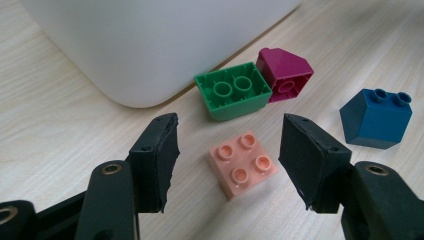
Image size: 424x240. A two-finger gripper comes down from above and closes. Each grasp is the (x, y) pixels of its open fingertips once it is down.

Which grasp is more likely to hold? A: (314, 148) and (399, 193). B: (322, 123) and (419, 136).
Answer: B

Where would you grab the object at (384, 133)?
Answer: [[335, 83], [413, 175]]

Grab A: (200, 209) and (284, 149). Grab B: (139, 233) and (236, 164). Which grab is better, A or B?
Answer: A

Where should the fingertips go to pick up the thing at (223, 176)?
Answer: [[201, 186], [272, 149]]

